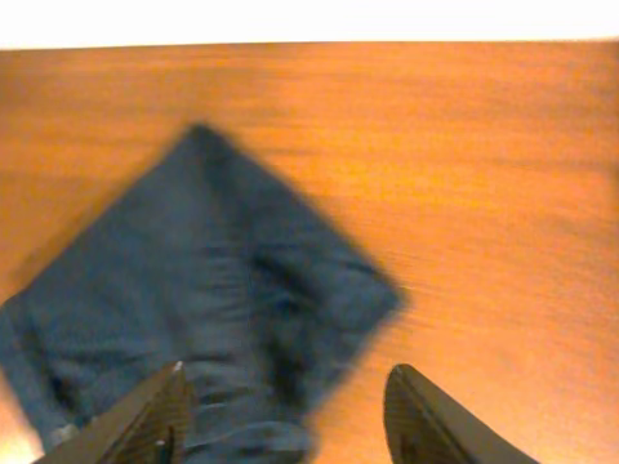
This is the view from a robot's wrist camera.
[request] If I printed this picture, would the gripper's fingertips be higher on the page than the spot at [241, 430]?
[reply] yes
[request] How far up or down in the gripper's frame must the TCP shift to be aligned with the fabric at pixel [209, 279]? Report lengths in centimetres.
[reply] down by 11.6 centimetres
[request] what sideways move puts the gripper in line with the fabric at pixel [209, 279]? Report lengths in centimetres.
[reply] left by 6.6 centimetres
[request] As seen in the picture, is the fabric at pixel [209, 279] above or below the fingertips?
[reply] above
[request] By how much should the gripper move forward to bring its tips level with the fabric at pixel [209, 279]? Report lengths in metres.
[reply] 0.237 metres
